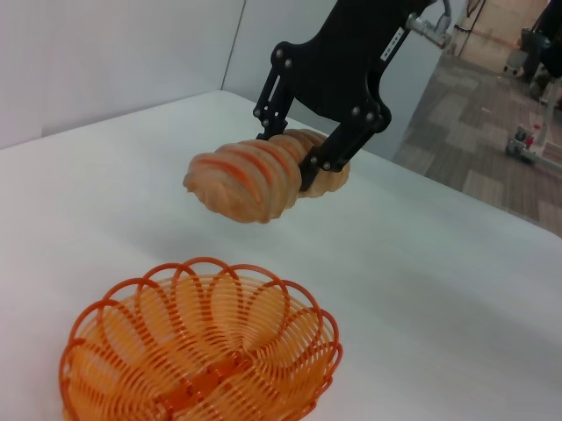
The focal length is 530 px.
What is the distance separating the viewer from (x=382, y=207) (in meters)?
0.659

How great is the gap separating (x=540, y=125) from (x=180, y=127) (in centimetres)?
403.8

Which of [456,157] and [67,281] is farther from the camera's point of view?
[456,157]

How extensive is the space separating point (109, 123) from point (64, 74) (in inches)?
3.81

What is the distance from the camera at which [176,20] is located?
26.46 inches

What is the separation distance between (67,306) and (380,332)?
0.784 ft

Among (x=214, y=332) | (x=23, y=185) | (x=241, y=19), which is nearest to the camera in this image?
(x=214, y=332)

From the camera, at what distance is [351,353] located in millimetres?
402

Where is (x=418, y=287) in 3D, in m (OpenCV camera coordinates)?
(0.138, 0.072, 0.518)

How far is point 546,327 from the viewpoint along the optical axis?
0.527 m

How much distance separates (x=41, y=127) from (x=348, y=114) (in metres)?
0.353

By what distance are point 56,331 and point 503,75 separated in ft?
20.636

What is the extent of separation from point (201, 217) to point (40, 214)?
139 millimetres

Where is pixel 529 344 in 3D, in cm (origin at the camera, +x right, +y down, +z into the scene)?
(23.1, 11.9, 49.1)

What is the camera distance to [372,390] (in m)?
0.375

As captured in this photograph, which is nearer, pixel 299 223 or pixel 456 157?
pixel 299 223

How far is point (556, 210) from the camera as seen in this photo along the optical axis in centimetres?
277.7

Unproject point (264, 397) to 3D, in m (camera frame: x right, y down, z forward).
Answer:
(-0.006, 0.111, 0.321)

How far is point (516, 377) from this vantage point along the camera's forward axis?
0.441 metres

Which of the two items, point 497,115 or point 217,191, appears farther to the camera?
point 497,115

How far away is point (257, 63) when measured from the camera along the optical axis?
2.805 ft

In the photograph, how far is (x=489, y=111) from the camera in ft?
14.497

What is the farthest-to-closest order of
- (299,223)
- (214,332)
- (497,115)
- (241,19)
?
1. (497,115)
2. (241,19)
3. (299,223)
4. (214,332)
